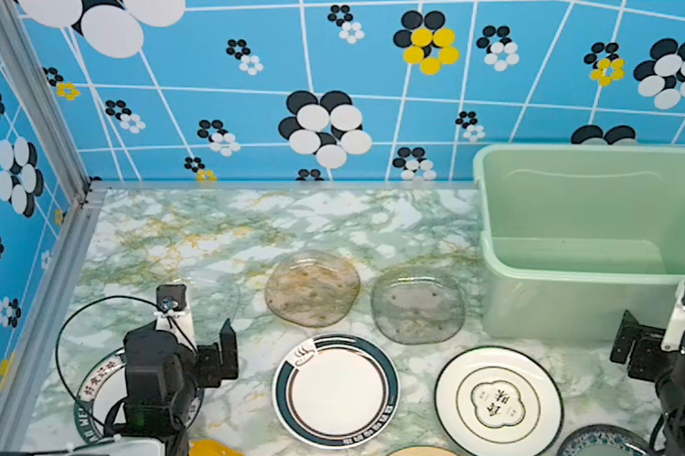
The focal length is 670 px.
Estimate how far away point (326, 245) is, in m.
1.145
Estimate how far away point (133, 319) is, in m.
1.047
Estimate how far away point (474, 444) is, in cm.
90.9
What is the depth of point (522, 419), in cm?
93.9
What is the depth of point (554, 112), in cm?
115.4
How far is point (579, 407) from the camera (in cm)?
95.6
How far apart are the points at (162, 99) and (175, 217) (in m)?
0.203
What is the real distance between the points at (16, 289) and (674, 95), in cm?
113.2
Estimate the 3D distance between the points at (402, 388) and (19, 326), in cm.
62.8
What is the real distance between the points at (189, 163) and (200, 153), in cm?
2.9
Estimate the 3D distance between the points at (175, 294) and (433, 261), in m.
0.470
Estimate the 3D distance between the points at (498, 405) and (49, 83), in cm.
86.8
